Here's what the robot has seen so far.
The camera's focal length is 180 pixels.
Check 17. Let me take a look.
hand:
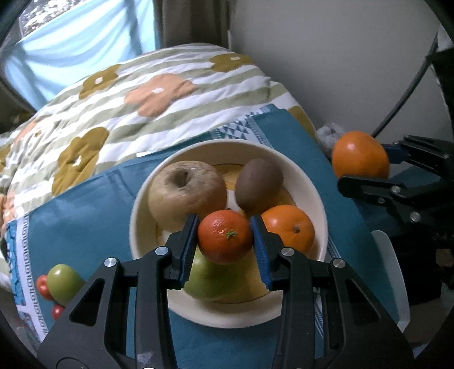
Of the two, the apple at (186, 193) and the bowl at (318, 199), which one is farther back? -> The bowl.
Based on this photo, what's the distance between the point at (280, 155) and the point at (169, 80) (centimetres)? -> 64.7 cm.
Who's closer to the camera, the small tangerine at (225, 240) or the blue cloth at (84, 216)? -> The small tangerine.
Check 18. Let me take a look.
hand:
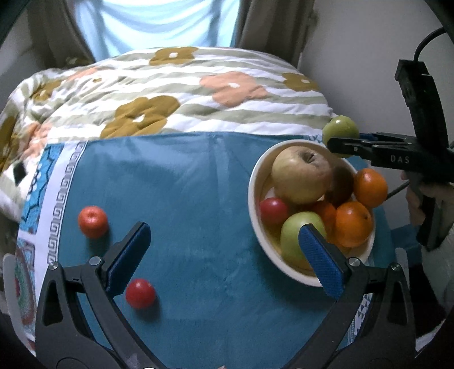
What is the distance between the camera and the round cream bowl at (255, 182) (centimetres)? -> 18.9 cm.
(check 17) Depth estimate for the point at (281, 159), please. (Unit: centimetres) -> 19.3 cm.
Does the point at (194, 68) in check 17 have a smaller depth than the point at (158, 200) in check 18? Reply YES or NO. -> NO.
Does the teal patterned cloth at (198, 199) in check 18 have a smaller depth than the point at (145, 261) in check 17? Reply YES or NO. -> NO.
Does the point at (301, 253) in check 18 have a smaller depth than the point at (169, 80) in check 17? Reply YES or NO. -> YES.
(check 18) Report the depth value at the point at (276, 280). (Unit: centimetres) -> 16.9 cm.
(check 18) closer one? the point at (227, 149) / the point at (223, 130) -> The point at (227, 149).
